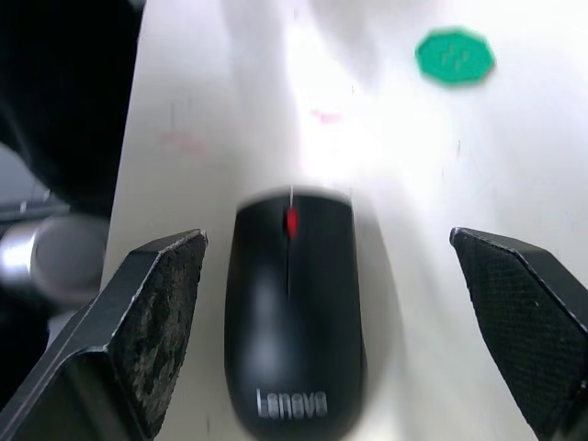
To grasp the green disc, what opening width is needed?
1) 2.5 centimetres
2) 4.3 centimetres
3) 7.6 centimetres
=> 2) 4.3 centimetres
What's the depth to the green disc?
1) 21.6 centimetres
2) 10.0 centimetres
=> 1) 21.6 centimetres
